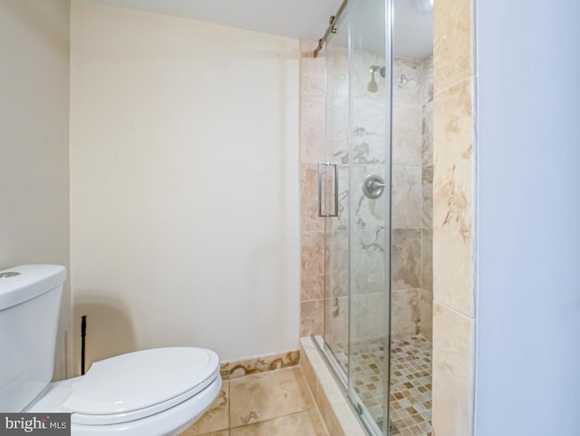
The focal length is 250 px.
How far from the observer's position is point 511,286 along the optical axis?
0.47m

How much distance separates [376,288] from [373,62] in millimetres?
988

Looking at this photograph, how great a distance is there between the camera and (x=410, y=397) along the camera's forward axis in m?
1.11

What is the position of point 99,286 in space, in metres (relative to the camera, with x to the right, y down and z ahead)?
(-0.94, 0.34, 1.22)

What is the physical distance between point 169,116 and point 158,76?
8.0 inches

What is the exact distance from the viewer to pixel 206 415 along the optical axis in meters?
1.14

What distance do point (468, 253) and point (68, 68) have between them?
1.71m

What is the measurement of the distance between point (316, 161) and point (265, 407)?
4.24ft

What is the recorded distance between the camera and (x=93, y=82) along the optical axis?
119 centimetres

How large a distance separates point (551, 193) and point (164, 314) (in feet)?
5.01

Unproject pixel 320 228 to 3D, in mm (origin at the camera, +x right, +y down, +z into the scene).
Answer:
(181, 65, 1491)

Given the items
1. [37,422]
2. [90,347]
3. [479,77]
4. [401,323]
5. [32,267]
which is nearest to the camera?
[479,77]

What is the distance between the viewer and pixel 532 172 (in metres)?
0.47

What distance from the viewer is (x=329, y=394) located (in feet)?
3.52

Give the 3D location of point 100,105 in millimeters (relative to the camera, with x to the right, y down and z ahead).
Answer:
(-914, -541, 1201)

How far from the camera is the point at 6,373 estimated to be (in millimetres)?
690

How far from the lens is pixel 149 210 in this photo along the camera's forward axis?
1.28 metres

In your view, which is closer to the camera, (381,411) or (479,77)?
(479,77)

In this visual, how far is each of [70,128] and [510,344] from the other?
1741 millimetres

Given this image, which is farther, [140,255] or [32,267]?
[140,255]

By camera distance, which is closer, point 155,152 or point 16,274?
point 16,274

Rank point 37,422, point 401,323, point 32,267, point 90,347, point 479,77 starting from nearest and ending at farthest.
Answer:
point 479,77, point 37,422, point 32,267, point 90,347, point 401,323

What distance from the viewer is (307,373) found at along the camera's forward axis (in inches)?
52.4
